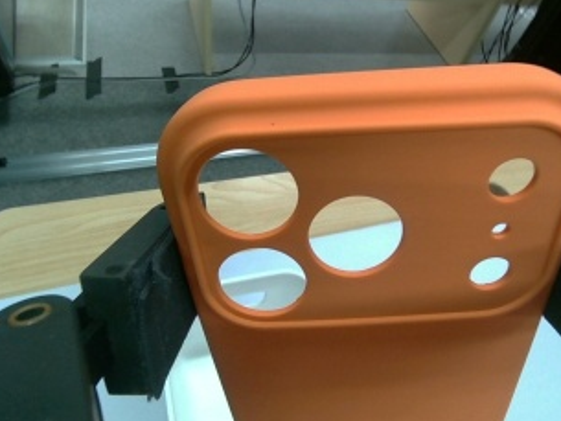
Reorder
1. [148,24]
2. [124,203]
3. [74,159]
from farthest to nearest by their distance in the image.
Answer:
1. [148,24]
2. [74,159]
3. [124,203]

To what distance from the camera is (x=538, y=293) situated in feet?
0.256

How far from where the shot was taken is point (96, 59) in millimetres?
1611

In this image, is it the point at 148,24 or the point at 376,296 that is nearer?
the point at 376,296

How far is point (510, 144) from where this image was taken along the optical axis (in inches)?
2.49

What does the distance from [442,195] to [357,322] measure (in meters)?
0.033

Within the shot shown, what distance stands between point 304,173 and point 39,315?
4.9 cm

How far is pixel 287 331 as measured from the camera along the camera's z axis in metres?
0.087

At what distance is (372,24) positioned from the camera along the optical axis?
2001mm

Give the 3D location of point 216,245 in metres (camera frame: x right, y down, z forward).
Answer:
(-0.012, 0.007, 0.080)

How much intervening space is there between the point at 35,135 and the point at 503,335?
5.077ft

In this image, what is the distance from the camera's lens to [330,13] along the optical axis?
2.007 meters

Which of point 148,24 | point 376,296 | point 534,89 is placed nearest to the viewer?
point 534,89

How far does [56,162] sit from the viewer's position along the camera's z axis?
129.4cm

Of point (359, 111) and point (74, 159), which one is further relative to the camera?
point (74, 159)

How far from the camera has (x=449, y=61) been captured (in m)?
1.838

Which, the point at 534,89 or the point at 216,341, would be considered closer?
the point at 534,89

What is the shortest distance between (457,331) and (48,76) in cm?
174.9

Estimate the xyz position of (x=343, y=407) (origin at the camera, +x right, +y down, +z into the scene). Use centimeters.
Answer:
(1.6, 4.9, 9.9)

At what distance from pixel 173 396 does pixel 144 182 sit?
1085 millimetres

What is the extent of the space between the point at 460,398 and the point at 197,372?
0.261 m

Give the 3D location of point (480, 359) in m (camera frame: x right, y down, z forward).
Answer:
(0.047, 0.035, 0.088)

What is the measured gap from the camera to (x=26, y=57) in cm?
157.0
